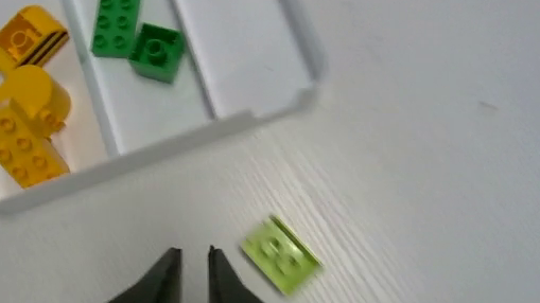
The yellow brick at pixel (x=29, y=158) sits 0.192 m from the gripper's fingertips.
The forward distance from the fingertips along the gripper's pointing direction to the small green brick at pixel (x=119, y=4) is 0.244 m.
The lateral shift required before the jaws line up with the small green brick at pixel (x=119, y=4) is 0.067 m to the left.
